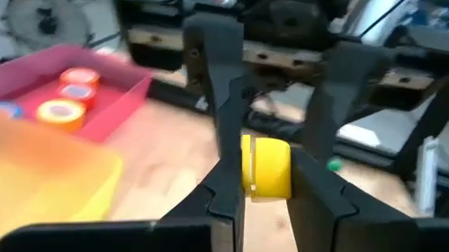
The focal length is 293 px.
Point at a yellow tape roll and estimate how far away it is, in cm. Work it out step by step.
Position in the image: (265, 168)
Opposite edges: (266, 137), (266, 198)
Size in pixels = 198 - 137 = 61 px
Actual size ≈ 1.8 cm
Distance from the camera = focal length · actual size / size in pixels = 293 · 1.8 / 61 = 8.6 cm
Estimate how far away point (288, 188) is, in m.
0.09
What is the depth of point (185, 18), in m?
0.15
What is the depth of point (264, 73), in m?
0.19
